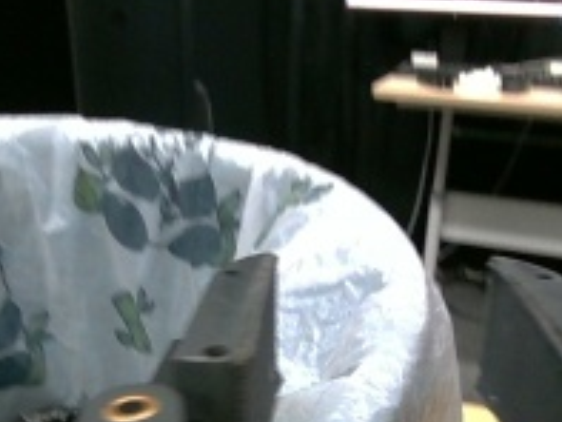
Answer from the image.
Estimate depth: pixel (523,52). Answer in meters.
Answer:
1.750 meters
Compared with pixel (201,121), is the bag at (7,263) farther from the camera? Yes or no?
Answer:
no
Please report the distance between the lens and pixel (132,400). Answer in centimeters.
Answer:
6.8 centimeters
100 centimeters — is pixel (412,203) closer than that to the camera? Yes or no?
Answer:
no
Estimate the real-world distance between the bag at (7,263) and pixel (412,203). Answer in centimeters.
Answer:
183.0 centimeters
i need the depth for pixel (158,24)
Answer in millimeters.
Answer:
1539 millimeters
